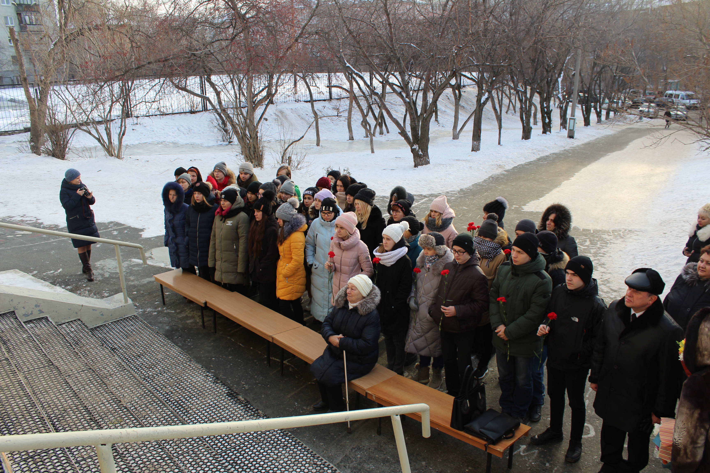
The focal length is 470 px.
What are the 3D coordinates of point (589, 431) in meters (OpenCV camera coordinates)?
(2.08, 1.72, 4.19)

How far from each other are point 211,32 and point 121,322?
12.4 metres

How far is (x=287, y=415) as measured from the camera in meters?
4.32

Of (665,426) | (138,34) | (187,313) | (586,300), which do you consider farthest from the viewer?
(138,34)

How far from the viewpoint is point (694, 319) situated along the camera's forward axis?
2711 millimetres

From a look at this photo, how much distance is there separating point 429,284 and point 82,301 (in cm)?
426

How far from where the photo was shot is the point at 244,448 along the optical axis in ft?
11.9

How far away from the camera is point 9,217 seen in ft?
35.3

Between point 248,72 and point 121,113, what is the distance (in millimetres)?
6180

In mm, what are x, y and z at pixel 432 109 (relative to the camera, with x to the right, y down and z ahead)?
(2909, -4792, 17844)

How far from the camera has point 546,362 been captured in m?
4.23

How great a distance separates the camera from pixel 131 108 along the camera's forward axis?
20.3 m

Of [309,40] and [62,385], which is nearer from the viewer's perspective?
[62,385]

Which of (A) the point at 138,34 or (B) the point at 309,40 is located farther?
(B) the point at 309,40

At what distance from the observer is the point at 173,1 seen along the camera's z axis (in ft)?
49.5

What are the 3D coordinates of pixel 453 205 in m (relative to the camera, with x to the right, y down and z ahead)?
(2.64, -0.82, 12.70)

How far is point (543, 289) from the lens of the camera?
3.89m

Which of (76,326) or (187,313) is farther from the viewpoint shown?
(187,313)

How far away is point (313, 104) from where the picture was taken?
97.4ft

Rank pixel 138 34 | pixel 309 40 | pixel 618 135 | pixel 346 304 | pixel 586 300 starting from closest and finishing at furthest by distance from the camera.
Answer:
pixel 586 300, pixel 346 304, pixel 138 34, pixel 309 40, pixel 618 135

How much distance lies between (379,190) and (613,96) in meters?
21.2

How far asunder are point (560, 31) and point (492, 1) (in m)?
3.66

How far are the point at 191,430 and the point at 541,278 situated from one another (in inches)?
117
